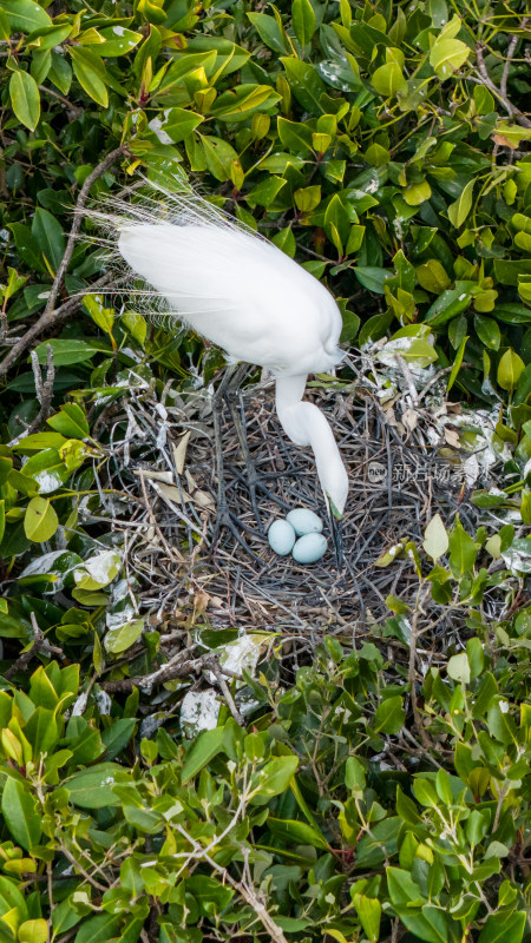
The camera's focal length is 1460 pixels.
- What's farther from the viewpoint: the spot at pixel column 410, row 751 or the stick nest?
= stick nest
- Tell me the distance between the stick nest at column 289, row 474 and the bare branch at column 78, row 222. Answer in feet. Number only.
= 1.8
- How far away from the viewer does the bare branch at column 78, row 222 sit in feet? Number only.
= 6.8
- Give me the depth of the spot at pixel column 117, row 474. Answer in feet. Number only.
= 7.1
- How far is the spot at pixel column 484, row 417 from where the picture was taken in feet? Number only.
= 7.4
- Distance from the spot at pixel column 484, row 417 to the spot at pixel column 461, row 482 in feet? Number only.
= 0.4
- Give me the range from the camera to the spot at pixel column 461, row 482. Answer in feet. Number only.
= 7.3
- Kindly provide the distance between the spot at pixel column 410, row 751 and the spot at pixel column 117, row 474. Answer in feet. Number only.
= 2.1
